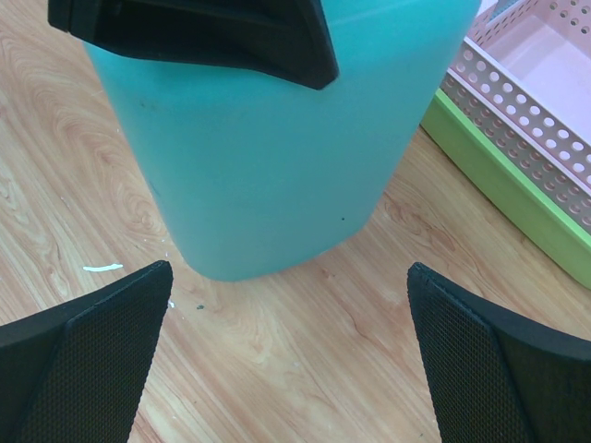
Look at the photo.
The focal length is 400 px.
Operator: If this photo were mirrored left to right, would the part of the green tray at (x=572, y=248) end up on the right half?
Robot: no
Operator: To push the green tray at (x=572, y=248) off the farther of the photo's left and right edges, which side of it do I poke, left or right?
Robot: right
